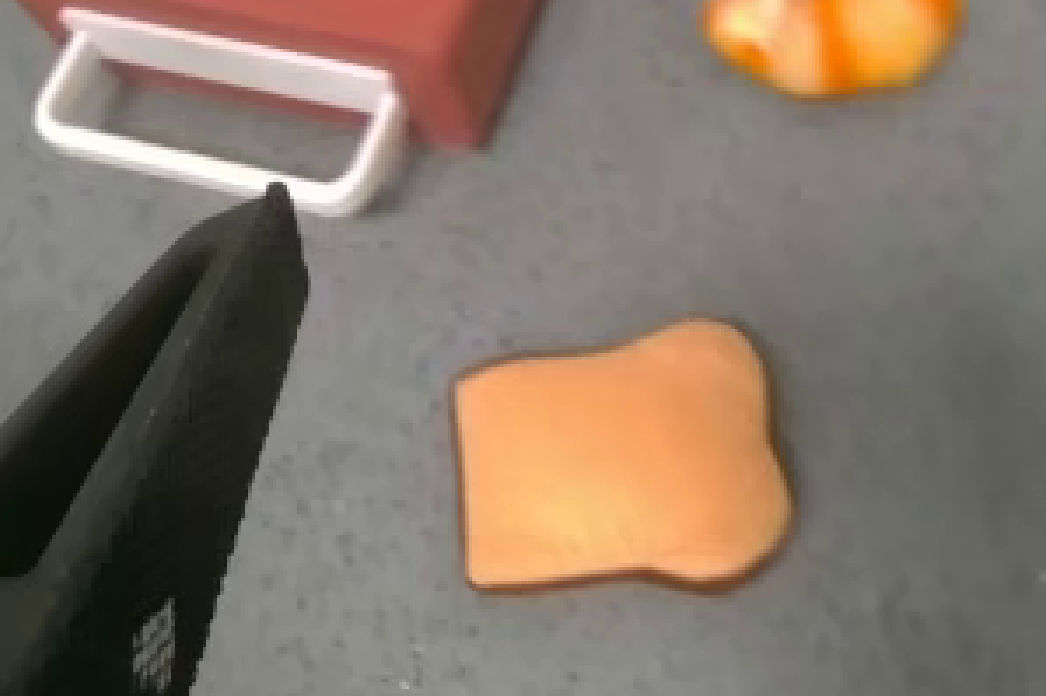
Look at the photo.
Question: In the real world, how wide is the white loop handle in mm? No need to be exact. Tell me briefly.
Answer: The width across the white loop handle works out to 60mm.

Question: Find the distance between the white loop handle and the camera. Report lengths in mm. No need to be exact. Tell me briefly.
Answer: From the viewpoint of this photo, the white loop handle is 450mm away.

